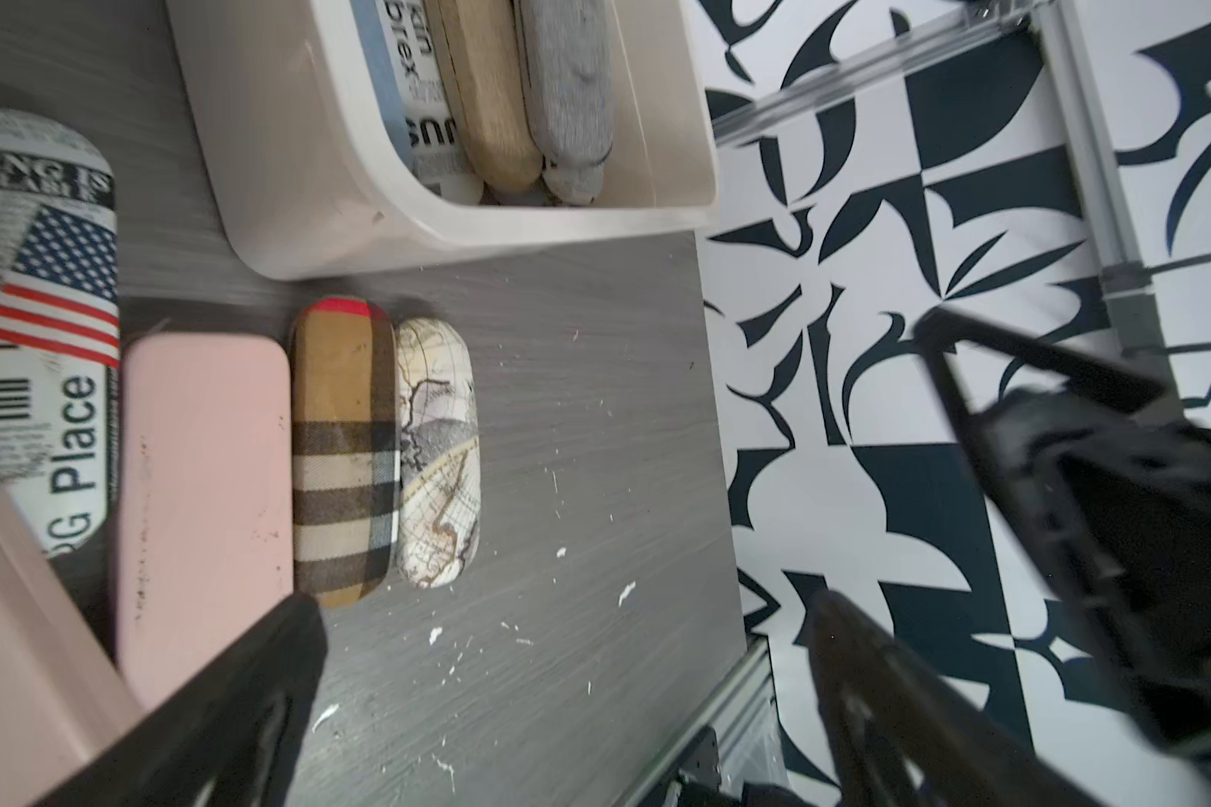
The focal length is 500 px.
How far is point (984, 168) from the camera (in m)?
0.637
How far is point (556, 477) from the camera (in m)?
0.461
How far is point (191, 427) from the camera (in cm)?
22.5
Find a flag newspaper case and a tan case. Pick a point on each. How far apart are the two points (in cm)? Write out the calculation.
Flag newspaper case: pixel (44, 310), depth ≈ 19.0 cm
Tan case: pixel (479, 59), depth ≈ 28.1 cm
Offset across the image ≈ 20.3 cm
Depth offset = 28.1 - 19.0 = 9.1 cm
Distance = √(offset across the image² + depth offset²) = √(20.3² + 9.1²) = 22.2 cm
